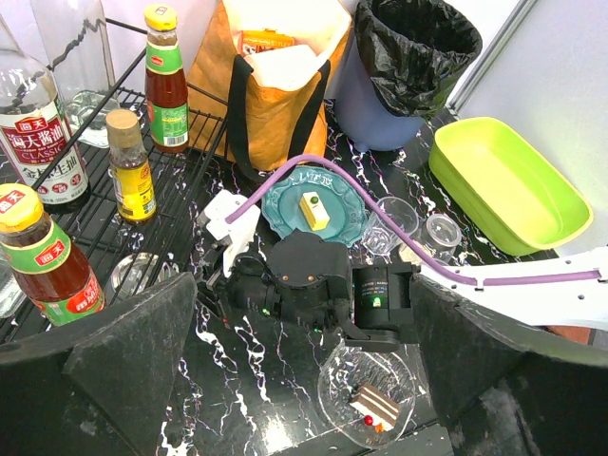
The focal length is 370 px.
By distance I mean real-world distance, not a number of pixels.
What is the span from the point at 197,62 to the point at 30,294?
46.5 centimetres

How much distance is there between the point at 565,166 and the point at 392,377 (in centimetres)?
68.7

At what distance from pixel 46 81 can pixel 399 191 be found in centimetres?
66.2

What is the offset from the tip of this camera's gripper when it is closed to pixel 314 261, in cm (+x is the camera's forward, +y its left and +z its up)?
(17.0, -1.0, -0.7)

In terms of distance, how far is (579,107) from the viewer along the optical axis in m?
0.828

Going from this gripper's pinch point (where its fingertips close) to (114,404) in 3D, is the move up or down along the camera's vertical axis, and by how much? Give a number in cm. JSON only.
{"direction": "down", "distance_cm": 2.1}

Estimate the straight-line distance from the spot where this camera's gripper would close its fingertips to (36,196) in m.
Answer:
0.209

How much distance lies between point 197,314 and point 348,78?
0.561m

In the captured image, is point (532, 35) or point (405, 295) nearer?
point (405, 295)

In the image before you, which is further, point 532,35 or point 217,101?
point 532,35

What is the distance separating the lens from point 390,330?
35.2 centimetres

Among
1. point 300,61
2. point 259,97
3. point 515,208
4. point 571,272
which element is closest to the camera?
point 571,272

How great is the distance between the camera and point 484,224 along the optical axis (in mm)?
791

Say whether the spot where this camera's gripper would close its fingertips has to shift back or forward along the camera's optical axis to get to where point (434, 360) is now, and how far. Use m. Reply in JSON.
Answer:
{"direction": "back", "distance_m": 0.029}

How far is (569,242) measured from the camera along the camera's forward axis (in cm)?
89.6

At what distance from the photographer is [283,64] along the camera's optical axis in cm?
62.6

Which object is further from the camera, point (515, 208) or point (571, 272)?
point (515, 208)

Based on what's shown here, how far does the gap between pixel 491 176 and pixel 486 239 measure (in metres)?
0.207

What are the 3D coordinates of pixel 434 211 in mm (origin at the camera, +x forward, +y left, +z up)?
(815, -285, 45)

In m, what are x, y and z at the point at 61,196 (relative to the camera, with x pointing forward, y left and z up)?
(0.414, 0.275, 0.040)

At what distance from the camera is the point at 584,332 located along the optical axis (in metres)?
0.716

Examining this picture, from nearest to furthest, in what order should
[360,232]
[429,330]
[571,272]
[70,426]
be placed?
[70,426] → [429,330] → [571,272] → [360,232]

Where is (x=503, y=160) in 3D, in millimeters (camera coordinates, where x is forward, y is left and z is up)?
(952, -514, 185)

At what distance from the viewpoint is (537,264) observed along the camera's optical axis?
1.099 ft

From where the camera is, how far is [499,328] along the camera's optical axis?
89mm

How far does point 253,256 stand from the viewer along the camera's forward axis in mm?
405

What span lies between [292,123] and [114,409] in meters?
0.608
